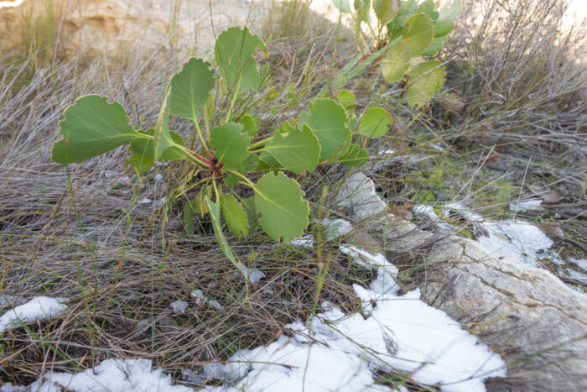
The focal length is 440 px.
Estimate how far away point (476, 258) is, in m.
0.799
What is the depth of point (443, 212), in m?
0.957
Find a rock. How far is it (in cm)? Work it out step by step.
Location: (360, 197)
Endpoints: (344, 183), (378, 214)
Size in pixels = sqrt((378 - 344)**2 + (214 - 183)**2) = 46 px
Actual size ~ 10.1 cm
Depth = focal length * actual size / size in pixels = 440 * 10.1 / 46 = 96.6 cm
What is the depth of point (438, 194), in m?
1.076
